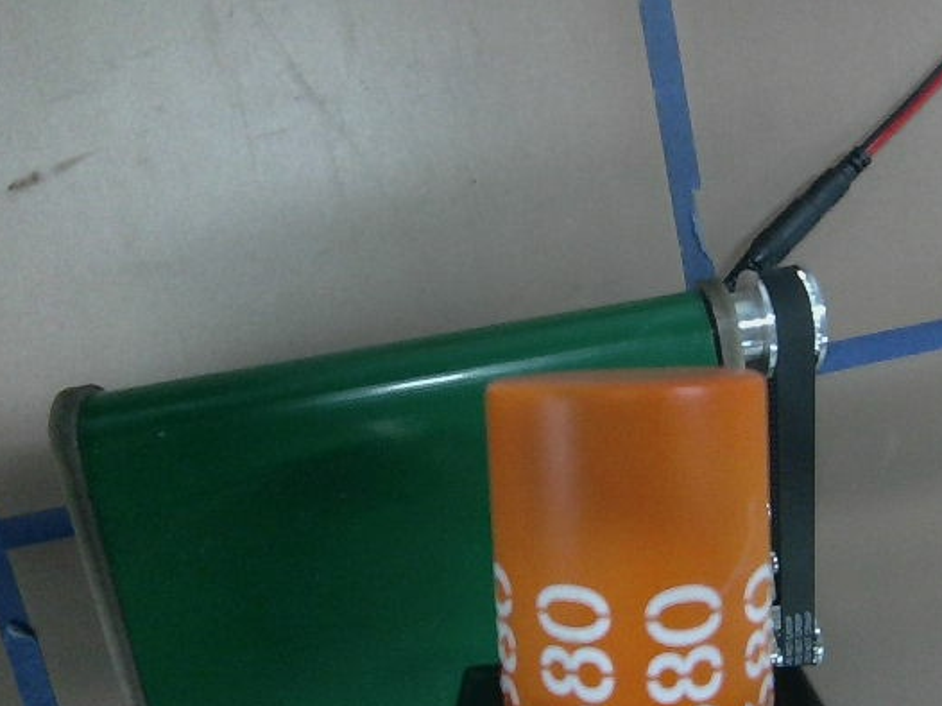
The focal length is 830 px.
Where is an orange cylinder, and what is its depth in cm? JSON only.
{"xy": [631, 473], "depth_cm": 11.7}
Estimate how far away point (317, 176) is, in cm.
25.1
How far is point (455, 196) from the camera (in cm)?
25.6
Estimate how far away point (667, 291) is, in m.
0.267
